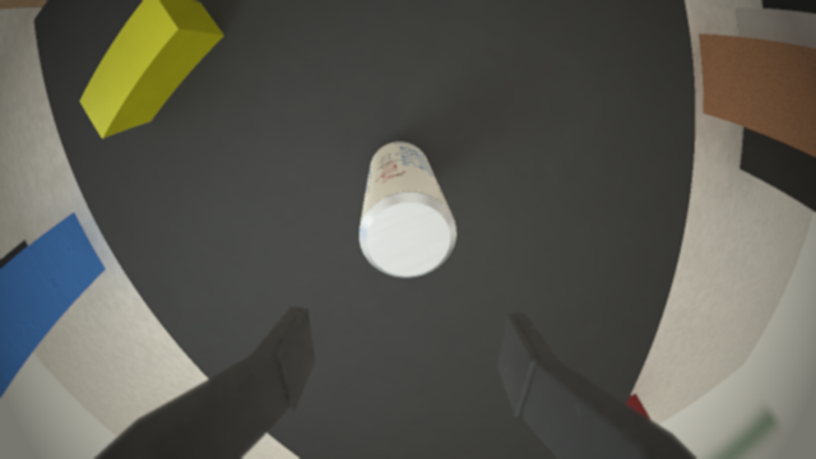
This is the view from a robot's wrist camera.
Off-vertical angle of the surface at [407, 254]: 90 degrees
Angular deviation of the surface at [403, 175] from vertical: 0 degrees
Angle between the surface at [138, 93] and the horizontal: 89 degrees
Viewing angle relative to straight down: 28 degrees
